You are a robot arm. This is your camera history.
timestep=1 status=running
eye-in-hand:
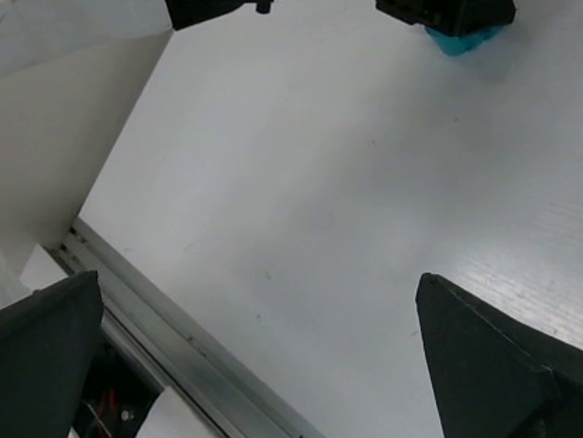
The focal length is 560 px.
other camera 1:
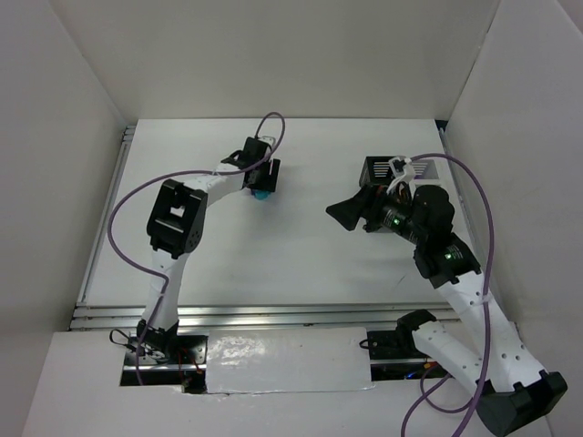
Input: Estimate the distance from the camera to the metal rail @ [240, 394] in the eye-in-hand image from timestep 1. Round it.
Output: 20 inches.
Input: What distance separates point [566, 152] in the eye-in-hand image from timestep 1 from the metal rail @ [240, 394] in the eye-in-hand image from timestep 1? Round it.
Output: Around 13 inches.
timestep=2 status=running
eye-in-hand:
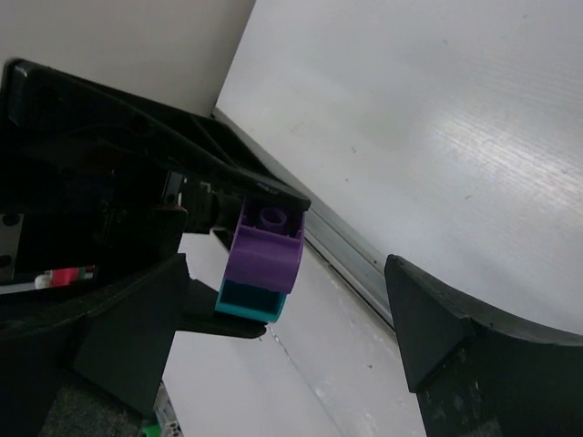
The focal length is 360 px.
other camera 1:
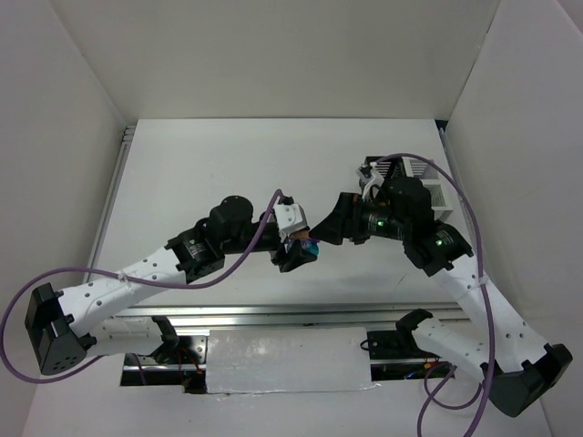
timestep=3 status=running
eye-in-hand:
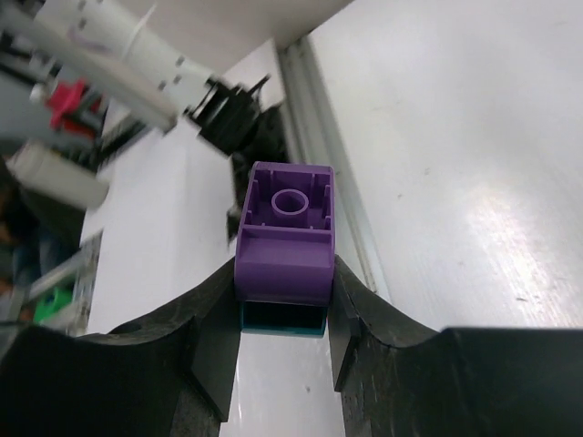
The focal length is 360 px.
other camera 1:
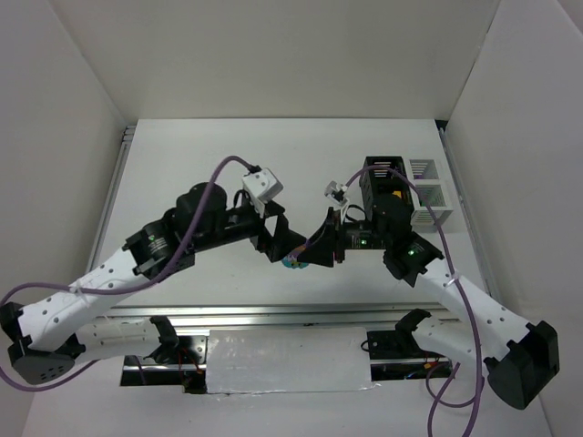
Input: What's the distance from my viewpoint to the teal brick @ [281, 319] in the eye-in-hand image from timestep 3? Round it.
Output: Maybe 5 inches.
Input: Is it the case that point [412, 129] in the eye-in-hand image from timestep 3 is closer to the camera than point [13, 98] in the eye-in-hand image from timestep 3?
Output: yes
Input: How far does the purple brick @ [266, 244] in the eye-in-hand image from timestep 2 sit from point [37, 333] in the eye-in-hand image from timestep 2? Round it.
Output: Looks like 4 inches.
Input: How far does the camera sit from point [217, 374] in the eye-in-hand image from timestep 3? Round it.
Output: Around 4 inches.
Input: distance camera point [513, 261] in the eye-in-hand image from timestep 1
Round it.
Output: 16 inches.
